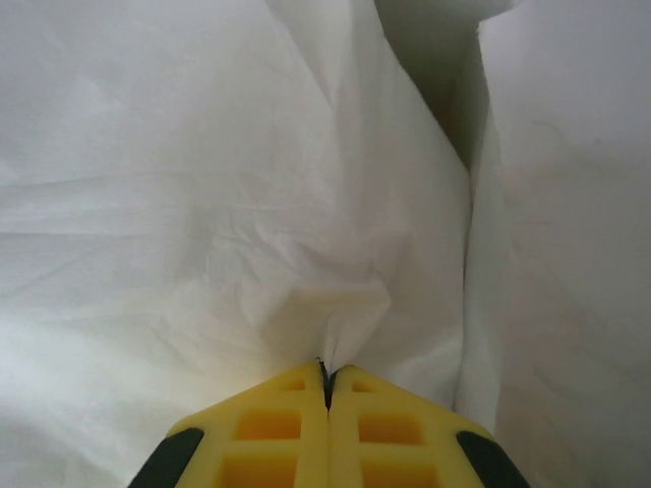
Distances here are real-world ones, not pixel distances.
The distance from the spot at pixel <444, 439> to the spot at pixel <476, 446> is 0.005 metres.
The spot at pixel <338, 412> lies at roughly 0.070 metres from the camera.
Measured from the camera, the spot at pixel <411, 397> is 0.076 metres away.
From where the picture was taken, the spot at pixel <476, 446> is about 0.060 metres away.
